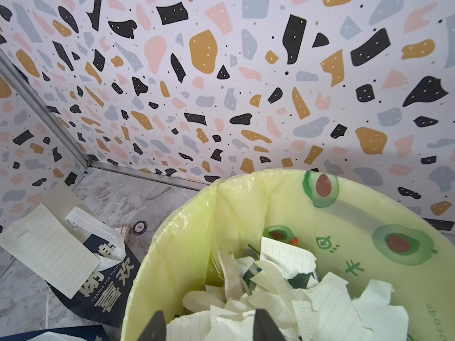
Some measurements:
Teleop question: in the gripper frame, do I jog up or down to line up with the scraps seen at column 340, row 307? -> down
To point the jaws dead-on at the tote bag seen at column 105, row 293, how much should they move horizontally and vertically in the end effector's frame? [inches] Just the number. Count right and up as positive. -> -7.8, -9.7
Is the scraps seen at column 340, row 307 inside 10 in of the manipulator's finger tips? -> yes
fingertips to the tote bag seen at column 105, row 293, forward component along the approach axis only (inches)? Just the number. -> 8.9
